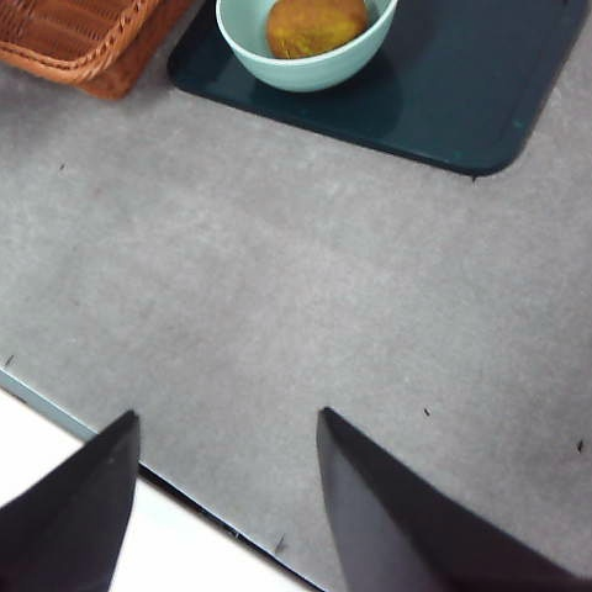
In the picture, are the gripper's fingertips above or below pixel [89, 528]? The gripper's fingertips appear above pixel [89, 528] in the picture.
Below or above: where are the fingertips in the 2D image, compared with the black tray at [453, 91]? In the 2D image, the fingertips are below the black tray at [453, 91].
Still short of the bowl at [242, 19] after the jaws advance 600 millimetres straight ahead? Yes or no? No.
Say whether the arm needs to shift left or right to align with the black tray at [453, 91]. Hmm, right.
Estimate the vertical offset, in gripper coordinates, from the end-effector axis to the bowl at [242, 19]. The gripper's vertical error to the bowl at [242, 19], expressed in its own frame, is 11.0 centimetres up.
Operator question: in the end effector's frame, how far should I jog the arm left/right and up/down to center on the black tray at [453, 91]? It's 15.0 centimetres to the right and 6.3 centimetres up.
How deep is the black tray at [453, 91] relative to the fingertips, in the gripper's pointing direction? 28.8 centimetres along the approach axis.
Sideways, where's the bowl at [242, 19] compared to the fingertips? Estimate: 1.1 centimetres to the right.
